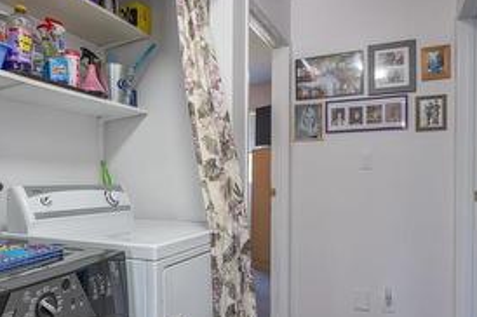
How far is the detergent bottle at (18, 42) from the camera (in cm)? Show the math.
Opposite edges: (19, 4), (19, 71)
Real size ≈ 22.4 cm
Apparent size = 71 - 4 = 67 px
Focal length ≈ 410 px
Distance from the camera = focal length × real size / apparent size = 410 × 22.4 / 67 = 137.1 cm
